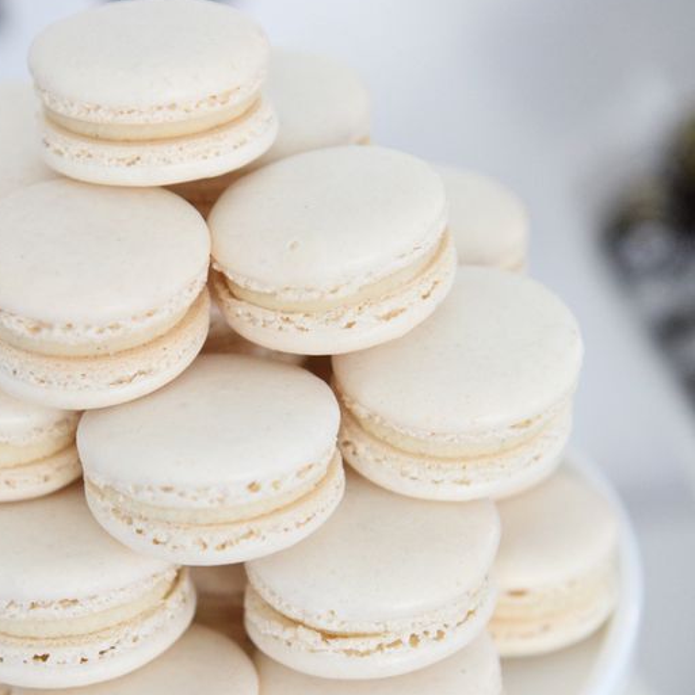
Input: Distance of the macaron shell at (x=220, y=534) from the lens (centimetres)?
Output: I'd estimate 38.7cm.
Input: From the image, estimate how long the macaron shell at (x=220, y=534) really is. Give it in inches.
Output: Maybe 1.6in.
